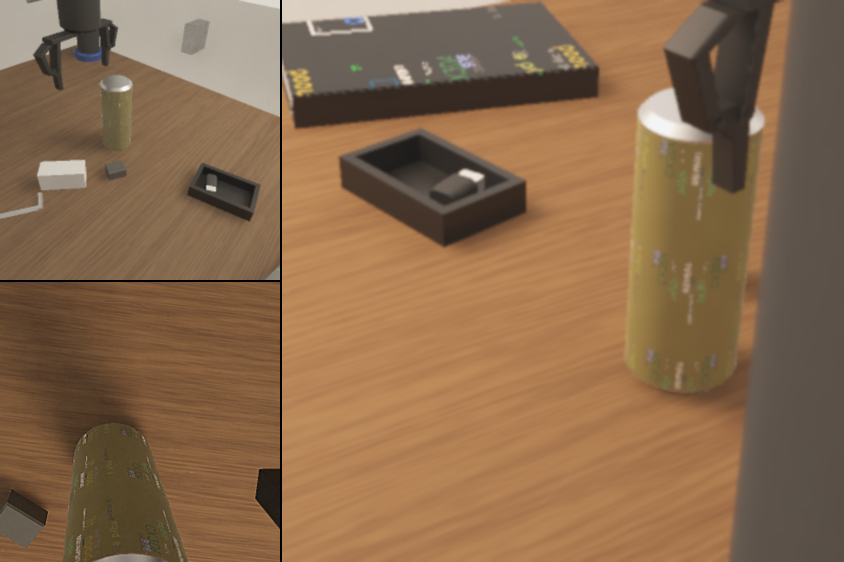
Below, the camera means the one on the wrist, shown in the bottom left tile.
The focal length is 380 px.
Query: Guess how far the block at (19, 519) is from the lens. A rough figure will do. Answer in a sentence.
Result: The camera is separated from the block at (19, 519) by 0.25 meters.
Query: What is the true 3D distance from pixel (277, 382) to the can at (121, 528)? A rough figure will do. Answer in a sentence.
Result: Measured in 3D, the distance from pixel (277, 382) to the can at (121, 528) is 0.16 meters.
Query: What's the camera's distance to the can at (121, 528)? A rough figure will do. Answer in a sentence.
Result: The can at (121, 528) is at a depth of 0.15 meters.
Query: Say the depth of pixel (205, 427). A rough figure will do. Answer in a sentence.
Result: The image puts pixel (205, 427) at a depth of 0.26 meters.
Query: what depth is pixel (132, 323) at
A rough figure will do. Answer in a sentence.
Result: The range from the camera to pixel (132, 323) is 0.23 meters.
